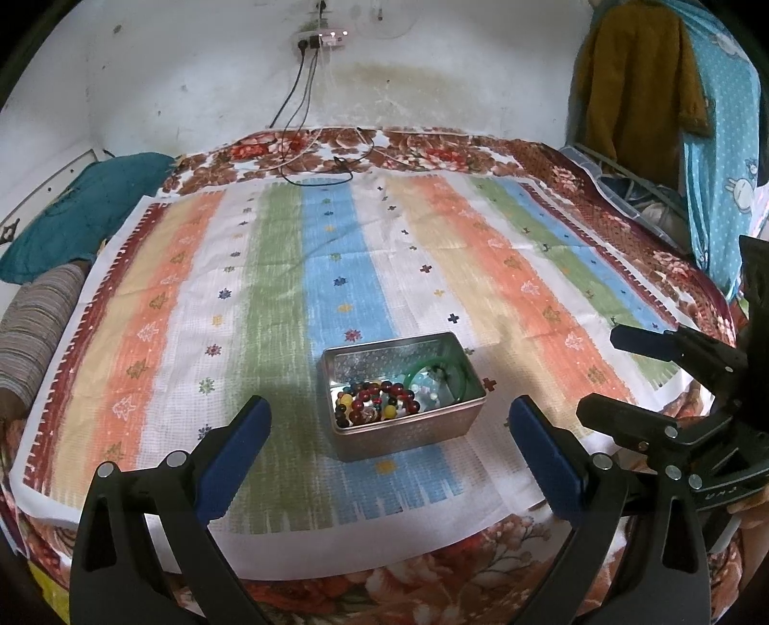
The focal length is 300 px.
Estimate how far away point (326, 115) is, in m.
0.882
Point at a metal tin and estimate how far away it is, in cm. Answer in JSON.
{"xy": [383, 359], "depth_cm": 31.4}
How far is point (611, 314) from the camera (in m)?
0.459
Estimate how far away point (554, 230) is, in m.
0.689
